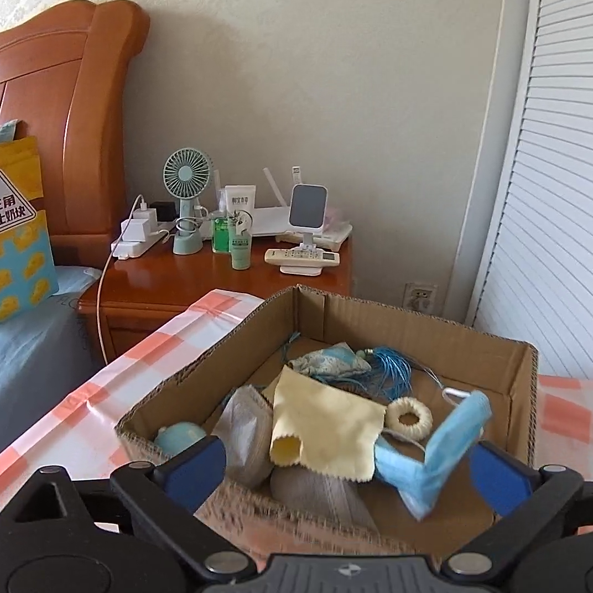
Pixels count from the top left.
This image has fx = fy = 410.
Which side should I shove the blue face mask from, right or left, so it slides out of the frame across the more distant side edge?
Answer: Right.
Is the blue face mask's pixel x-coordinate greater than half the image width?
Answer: Yes.
